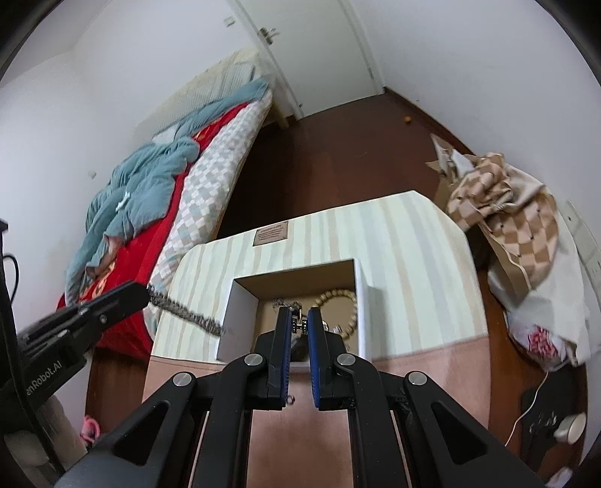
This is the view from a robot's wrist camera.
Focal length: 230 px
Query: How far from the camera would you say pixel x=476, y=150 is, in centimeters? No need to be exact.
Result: About 78 cm from the camera.
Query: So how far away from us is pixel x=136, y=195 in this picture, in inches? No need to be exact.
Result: Somewhere near 28 in.
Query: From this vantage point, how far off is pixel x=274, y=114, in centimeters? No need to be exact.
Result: Close to 191 cm.
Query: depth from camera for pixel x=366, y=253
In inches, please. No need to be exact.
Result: Roughly 13 in from the viewpoint.
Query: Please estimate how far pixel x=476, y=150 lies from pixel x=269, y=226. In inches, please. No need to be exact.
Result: About 42 in apart.
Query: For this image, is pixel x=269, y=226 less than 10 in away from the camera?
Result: No
